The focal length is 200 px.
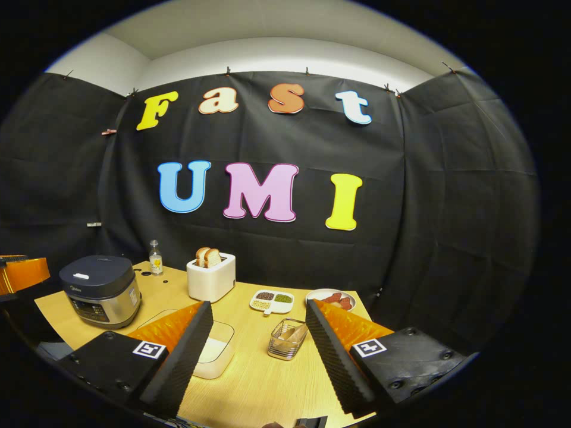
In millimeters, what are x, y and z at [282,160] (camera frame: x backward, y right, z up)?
(-881, -8, 293)

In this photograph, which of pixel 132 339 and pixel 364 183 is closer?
pixel 132 339

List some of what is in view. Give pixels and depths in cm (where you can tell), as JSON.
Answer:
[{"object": "square rice container", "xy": [215, 355], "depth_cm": 30.2}, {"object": "wire chopstick holder", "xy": [285, 345]}, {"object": "wooden desk", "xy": [257, 380]}]

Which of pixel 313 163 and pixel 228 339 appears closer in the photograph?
pixel 228 339

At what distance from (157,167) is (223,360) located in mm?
1073

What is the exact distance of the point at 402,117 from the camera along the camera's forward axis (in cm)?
86.7

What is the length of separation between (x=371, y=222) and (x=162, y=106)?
57.36 inches

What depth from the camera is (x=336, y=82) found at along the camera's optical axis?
0.860 m

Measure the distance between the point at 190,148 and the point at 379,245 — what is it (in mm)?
1167

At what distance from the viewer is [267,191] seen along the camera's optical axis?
0.888m

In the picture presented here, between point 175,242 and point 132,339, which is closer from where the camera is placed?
point 132,339

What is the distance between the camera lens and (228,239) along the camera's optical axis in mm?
893

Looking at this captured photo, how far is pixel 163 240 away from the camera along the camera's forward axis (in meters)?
0.885

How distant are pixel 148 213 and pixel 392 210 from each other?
1339mm

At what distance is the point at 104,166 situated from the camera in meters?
0.747

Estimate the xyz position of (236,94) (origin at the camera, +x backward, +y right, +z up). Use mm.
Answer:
(-851, -247, 774)

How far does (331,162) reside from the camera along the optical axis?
2.920ft

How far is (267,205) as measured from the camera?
89.6cm
